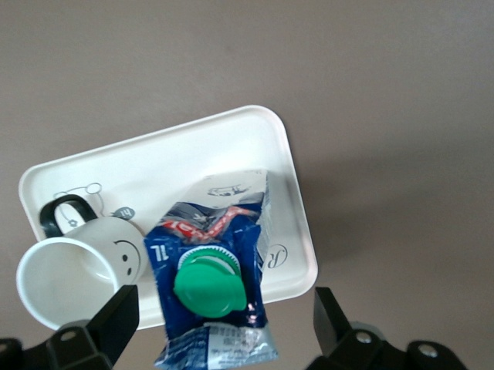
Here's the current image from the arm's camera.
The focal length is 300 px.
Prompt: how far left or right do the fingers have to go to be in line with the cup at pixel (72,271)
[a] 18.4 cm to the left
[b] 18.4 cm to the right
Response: a

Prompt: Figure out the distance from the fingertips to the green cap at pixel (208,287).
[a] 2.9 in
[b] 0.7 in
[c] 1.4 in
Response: c

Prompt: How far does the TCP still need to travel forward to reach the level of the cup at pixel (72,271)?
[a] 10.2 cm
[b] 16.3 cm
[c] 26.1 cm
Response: b

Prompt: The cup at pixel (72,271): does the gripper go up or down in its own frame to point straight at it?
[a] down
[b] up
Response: a

